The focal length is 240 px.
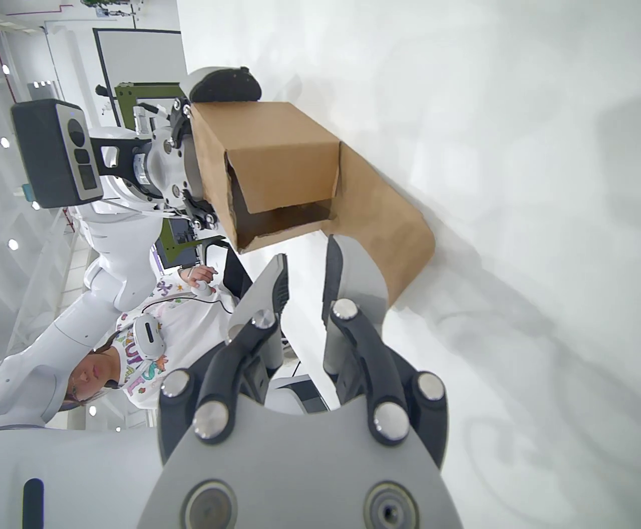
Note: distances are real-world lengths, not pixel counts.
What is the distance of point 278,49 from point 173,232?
3.312ft

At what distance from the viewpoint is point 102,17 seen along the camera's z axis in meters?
3.50

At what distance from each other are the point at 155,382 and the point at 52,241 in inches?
255.81

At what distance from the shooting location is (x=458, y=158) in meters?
0.10

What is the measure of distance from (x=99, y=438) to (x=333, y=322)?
0.52 meters

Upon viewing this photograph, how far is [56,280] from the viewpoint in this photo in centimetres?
458.3

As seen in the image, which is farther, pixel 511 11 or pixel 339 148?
pixel 339 148

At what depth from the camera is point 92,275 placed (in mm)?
463

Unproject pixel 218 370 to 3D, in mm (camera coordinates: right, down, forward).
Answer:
(-27, 34, 66)

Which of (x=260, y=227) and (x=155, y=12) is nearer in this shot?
(x=260, y=227)

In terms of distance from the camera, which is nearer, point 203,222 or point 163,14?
point 203,222

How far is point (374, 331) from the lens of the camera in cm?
7.8

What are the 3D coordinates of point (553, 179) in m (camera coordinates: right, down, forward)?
(0.082, -0.024, 0.075)

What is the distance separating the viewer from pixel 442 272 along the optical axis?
0.12 meters

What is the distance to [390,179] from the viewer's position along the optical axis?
137 millimetres

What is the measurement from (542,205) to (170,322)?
1010mm

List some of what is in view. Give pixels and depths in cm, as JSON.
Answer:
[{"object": "carton", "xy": [265, 136], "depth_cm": 14.7}]

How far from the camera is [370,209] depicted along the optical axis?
15.6 cm
